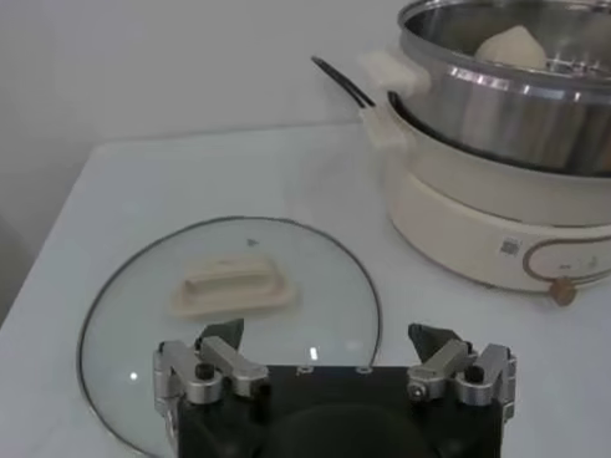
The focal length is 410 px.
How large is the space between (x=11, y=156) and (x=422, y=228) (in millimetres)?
607

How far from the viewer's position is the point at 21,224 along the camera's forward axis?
685 millimetres

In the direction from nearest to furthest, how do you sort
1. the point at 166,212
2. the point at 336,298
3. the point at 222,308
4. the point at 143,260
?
the point at 222,308
the point at 336,298
the point at 143,260
the point at 166,212

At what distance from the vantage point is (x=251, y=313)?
381 mm

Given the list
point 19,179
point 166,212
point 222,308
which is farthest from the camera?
point 19,179

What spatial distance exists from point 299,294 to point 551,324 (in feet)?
0.79

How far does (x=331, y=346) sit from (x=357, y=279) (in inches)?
3.29

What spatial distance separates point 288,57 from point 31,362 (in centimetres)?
50.0

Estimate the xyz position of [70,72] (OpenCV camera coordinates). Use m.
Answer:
(-0.327, -0.216, 0.568)

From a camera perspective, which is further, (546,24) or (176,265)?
(546,24)

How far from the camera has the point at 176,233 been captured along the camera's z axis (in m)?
0.47

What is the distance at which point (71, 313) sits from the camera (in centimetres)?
38.6

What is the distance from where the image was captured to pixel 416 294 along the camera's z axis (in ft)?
1.35

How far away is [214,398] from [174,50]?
553mm

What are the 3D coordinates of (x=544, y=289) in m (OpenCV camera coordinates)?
(0.230, 0.058, 0.392)

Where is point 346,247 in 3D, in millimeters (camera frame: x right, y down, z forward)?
(46, 20, 463)

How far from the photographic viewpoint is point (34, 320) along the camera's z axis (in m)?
0.38

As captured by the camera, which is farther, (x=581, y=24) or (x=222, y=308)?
(x=581, y=24)

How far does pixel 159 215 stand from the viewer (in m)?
0.50

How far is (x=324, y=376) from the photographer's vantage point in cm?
15.7

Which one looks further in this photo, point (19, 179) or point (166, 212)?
point (19, 179)

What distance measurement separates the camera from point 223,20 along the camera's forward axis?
56.6 cm

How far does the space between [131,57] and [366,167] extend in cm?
36.4
